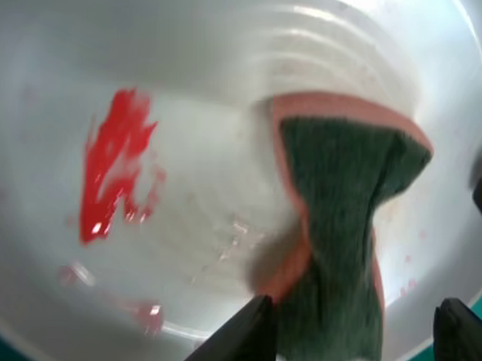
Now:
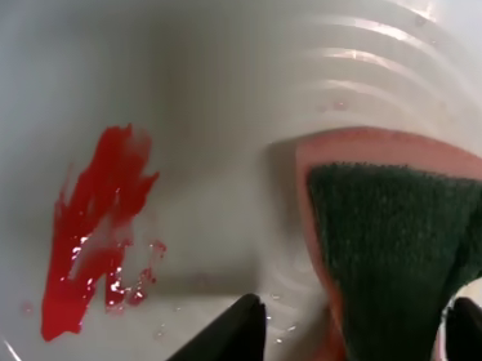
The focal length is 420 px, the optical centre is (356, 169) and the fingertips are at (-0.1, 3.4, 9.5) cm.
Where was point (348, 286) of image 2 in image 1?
[309, 199]
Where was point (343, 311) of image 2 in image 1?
[307, 217]
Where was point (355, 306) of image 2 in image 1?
[314, 212]
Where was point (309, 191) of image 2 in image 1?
[281, 134]
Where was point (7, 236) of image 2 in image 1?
[51, 168]
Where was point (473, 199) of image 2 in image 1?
[389, 139]
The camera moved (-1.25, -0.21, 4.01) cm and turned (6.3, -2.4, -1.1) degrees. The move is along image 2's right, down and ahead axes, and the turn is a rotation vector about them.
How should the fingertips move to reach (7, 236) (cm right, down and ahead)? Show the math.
Match in image 1: (51, 168)
Lens distortion: small
Corrected for the turn = (51, 168) rotated by (-6.3, 2.4, 1.1) degrees = (75, 208)
Parallax in x = 75 - 7 = 68 px
Pixels from centre = 75 - 356 = -281 px
Depth = (focal length * move right - pixels from centre * move ahead) / parallax = (420 * (-1.25) - (-281) * 4.01) / 68 = (-525 - (-1126.81)) / 68 = 601.81 / 68 = 8.9 cm
Right of the camera = (x - centre x) * depth / focal length = (7 - 356) * 8.9 / 420 = -7.4 cm
Down from the camera = (y - centre y) * depth / focal length = (236 - 169) * 8.9 / 420 = 1.4 cm
From the fingertips = (right, down, depth) - fingertips = (-7.4, 1.4, 8.9) - (-0.1, 3.4, 9.5) = (-7.3, -2.0, -0.6) cm
Between the fingers? no
